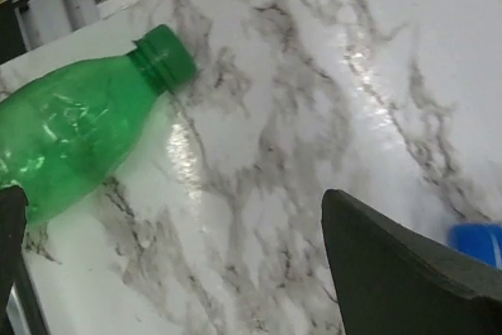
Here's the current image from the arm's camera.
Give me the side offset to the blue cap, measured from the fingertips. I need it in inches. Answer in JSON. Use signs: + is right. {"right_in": 4.7}
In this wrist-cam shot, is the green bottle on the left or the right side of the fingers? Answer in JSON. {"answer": "left"}
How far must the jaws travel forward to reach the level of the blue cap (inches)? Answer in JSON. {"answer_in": 0.4}
